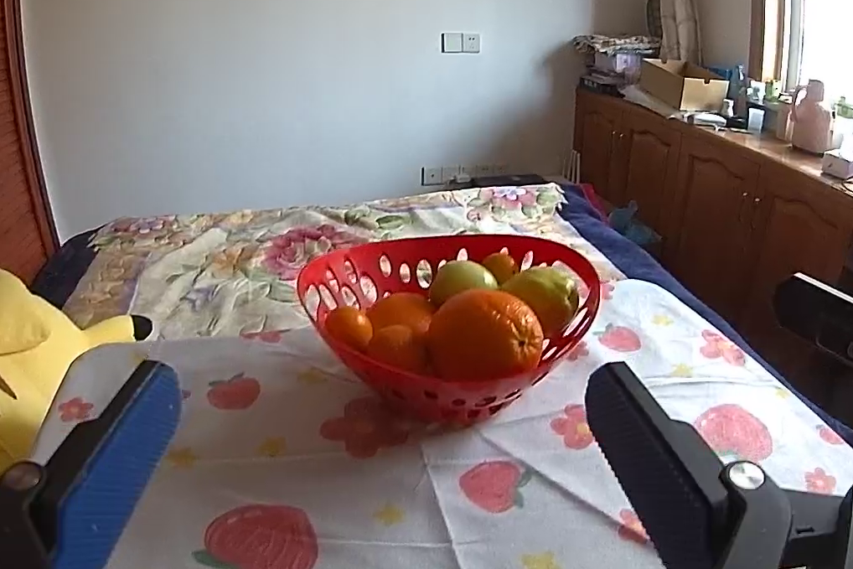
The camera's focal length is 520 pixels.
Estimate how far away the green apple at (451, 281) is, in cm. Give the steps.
True span ≈ 5.0 cm
Opposite edges: (430, 289), (488, 270)
Span in the image = √((488 - 430)² + (289 - 270)²) = 61 px
Depth = focal length · true span / span in the image = 520 · 5.0 / 61 = 42.6 cm
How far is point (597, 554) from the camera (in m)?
0.26
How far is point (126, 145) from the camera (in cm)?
201.6
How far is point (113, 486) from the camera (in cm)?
7.7
